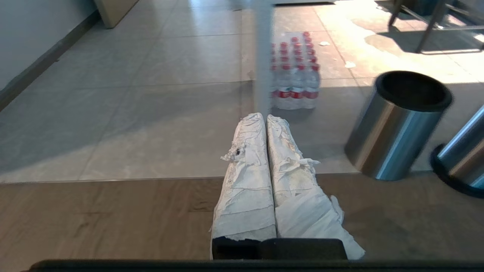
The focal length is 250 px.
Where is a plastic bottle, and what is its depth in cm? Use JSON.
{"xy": [313, 78], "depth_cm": 105.0}
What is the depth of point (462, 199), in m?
0.814
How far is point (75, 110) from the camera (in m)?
1.231
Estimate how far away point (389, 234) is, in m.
0.746
